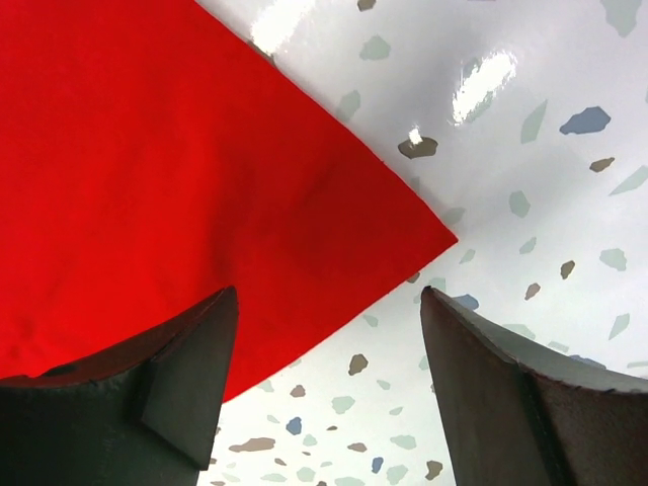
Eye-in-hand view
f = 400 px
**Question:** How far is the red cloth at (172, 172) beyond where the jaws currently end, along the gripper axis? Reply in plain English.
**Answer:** The forward offset of the red cloth at (172, 172) from the gripper's fingertips along the approach axis is 4.1cm.

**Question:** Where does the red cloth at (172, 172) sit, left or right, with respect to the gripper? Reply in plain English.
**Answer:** For alignment with the red cloth at (172, 172), the direction of travel is left.

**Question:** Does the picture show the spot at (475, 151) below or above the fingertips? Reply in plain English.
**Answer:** The spot at (475, 151) appears above the fingertips in the picture.

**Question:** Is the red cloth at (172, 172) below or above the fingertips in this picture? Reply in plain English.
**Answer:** The red cloth at (172, 172) appears above the fingertips in the picture.

